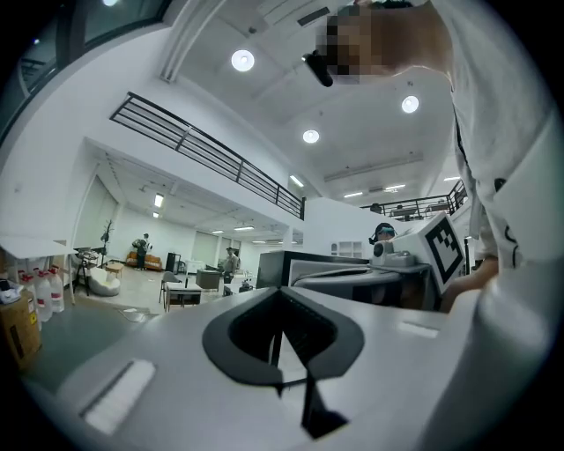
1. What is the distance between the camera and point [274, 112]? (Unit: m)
The camera is 3.82 meters from point [274, 112].
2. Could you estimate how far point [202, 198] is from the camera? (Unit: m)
Roughly 3.18 meters.
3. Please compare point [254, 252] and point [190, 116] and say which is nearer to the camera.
Going with point [190, 116].
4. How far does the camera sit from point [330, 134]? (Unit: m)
4.39 meters or so.
